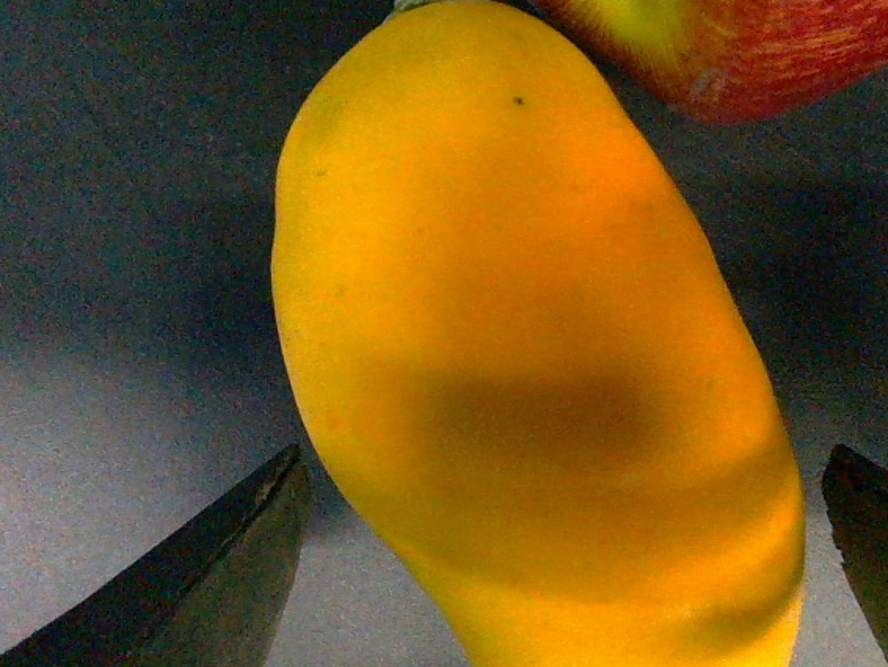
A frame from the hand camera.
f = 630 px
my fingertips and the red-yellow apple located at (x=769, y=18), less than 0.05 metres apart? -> No
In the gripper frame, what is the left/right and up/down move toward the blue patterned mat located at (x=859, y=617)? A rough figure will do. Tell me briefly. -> There isn't a blue patterned mat in this view.
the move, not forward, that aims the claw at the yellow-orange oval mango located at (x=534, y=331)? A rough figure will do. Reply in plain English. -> 0.00 metres to the left and 0.03 metres up, then it's aligned.
